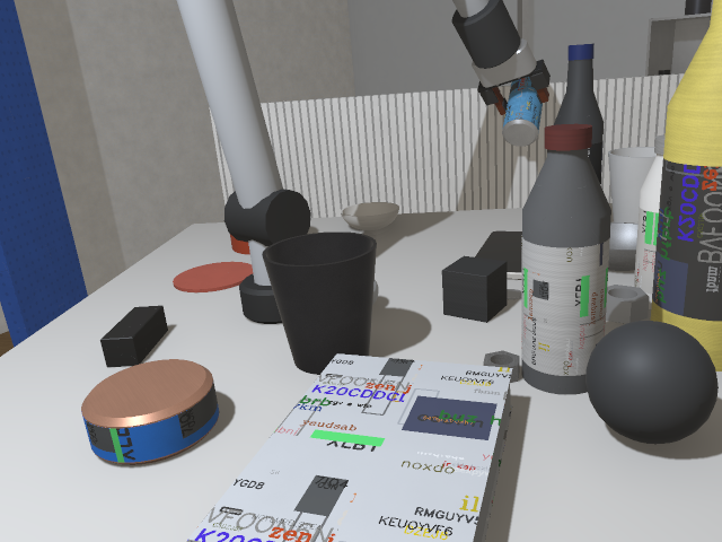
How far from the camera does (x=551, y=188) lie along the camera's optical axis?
15.35 inches

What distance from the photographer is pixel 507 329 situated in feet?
1.746

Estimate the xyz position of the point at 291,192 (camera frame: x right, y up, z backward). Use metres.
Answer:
(-0.064, 0.072, -0.564)

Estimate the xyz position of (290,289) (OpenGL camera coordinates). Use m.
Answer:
(-0.052, -0.014, -0.454)

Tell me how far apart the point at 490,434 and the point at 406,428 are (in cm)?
4.8

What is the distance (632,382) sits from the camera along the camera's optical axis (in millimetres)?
335

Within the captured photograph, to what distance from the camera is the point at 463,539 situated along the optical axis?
0.880 ft

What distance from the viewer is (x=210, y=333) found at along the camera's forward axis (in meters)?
0.579

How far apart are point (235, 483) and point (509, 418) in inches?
7.25

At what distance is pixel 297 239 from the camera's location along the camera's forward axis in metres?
0.516

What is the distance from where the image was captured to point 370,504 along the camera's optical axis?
29.5cm

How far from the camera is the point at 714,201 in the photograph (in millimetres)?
399

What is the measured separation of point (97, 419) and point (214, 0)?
32.6cm

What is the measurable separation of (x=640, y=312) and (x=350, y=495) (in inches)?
13.36

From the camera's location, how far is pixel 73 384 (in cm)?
50.6

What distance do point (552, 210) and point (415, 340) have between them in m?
0.187

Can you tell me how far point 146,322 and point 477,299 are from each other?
0.975ft

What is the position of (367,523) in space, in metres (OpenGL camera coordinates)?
(0.003, -0.118, -0.283)
